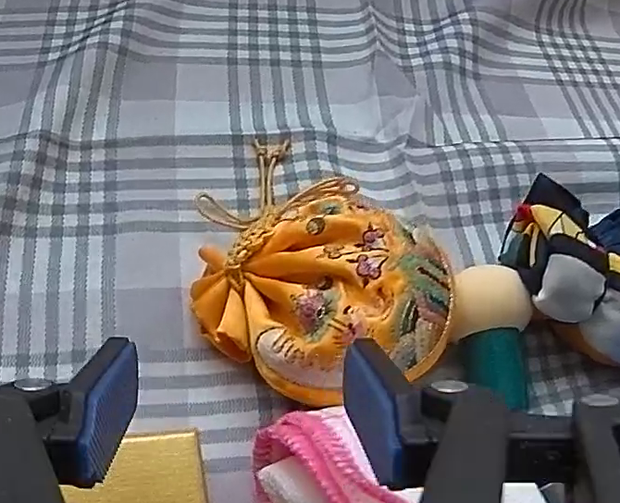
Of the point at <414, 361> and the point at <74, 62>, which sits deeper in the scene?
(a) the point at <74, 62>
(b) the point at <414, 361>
a

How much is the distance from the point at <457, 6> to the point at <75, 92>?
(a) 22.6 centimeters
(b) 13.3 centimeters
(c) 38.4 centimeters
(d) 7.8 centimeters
a

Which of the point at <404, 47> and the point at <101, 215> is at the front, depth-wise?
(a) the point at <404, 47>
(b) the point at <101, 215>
b

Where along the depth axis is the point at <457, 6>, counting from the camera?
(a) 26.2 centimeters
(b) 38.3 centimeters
b

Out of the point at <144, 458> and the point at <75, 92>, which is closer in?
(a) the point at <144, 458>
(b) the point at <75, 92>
a

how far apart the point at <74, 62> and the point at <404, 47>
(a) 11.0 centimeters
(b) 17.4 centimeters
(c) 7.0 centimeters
b

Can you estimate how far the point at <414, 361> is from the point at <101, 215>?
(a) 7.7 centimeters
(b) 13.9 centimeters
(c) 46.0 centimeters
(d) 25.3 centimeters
b

